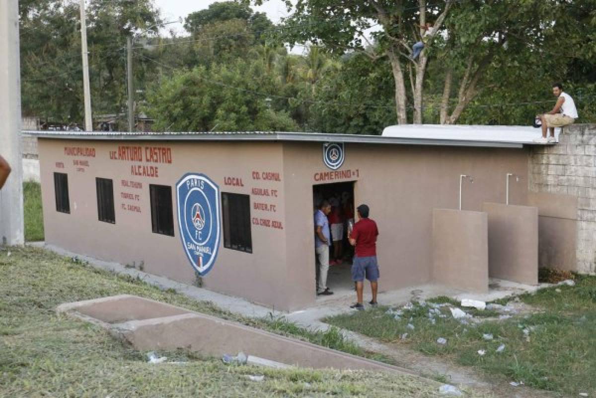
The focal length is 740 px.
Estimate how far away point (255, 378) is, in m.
5.020
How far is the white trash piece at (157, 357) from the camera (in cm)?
561.3
